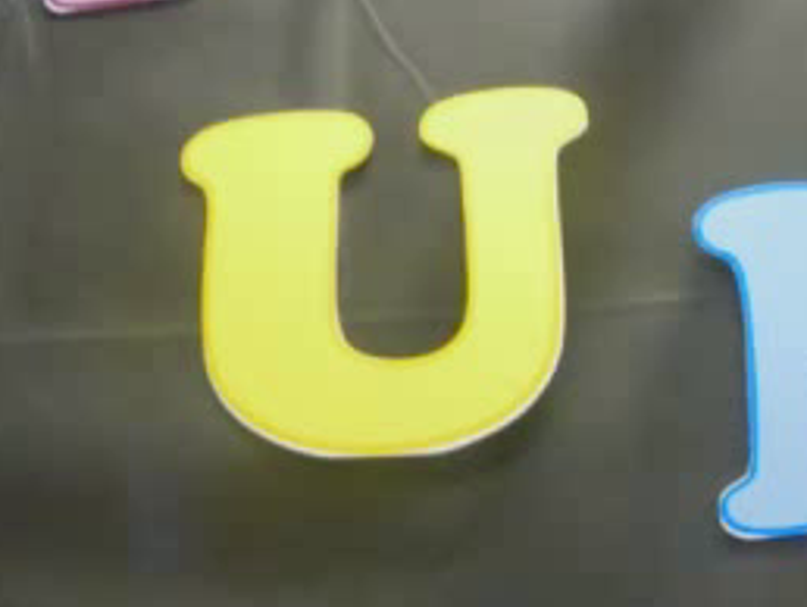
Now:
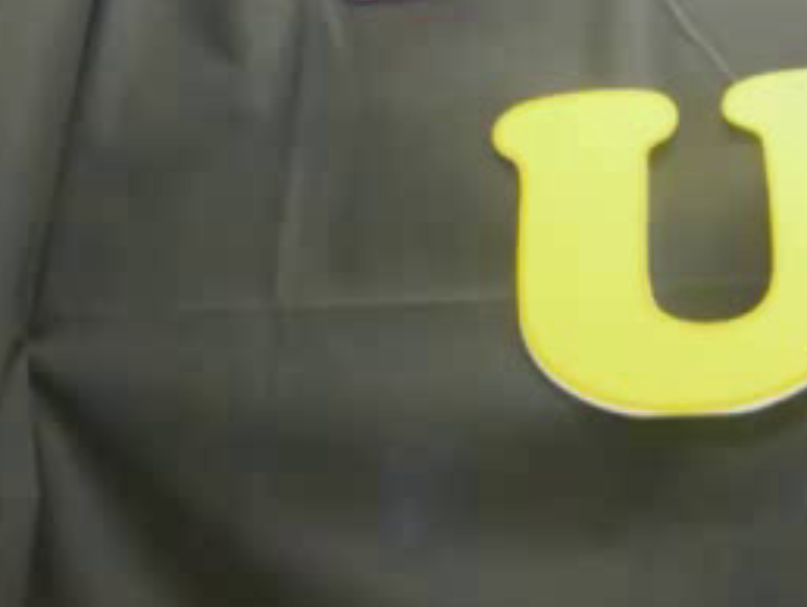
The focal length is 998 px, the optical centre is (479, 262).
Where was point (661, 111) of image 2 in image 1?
[355, 133]
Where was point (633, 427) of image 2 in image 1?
[324, 468]
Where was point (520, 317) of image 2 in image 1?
[204, 353]
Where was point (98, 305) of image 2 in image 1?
out of view
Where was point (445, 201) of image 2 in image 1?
[135, 229]
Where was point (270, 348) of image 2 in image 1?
out of view
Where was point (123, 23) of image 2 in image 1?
out of view
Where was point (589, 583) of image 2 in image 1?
out of view
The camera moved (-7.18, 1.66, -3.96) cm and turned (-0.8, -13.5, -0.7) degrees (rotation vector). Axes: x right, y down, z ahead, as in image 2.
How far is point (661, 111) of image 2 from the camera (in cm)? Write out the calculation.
Same point in image 1: (355, 133)
Lens distortion: too large to triangulate
Depth by eye ≈ 90.7 cm
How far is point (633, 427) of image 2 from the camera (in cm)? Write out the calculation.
Same point in image 1: (324, 468)
Lens distortion: too large to triangulate
Depth by eye ≈ 80.0 cm
